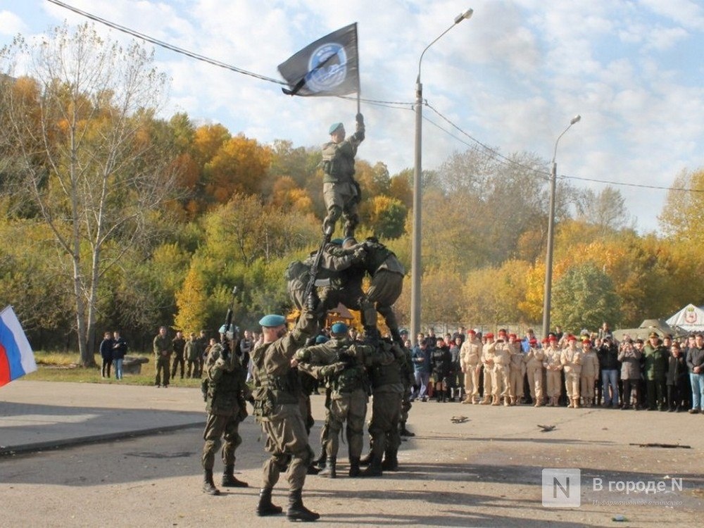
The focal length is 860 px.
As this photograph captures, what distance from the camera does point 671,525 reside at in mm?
8055

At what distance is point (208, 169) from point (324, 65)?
2167 inches

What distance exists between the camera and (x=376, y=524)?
7848mm

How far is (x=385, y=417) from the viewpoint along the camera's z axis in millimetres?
10969

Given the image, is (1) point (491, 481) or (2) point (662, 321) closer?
(1) point (491, 481)

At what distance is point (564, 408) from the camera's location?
20.5 metres

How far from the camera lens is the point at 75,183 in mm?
33844

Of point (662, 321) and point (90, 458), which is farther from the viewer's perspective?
point (662, 321)

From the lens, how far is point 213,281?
48.1 meters

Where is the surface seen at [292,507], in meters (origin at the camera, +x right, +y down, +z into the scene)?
(-0.55, 2.24, 7.95)

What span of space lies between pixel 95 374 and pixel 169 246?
20381mm

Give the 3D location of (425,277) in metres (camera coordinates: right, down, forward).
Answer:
(4.32, 0.81, 50.75)

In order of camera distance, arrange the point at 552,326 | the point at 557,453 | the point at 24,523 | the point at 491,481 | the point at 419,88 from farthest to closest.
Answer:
the point at 552,326 → the point at 419,88 → the point at 557,453 → the point at 491,481 → the point at 24,523

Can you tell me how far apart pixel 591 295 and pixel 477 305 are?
8030 mm

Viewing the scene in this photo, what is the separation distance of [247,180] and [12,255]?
29870mm

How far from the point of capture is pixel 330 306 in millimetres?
12102

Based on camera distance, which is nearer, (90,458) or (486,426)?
(90,458)

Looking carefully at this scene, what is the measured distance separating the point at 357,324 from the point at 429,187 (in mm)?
36592

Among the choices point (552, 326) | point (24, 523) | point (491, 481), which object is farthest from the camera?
point (552, 326)

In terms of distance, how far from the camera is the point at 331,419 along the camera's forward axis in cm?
1064

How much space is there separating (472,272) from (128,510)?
45.4 meters

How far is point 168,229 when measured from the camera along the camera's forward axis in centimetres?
4241

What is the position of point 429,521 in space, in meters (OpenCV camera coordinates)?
(0.71, 2.38, 8.01)
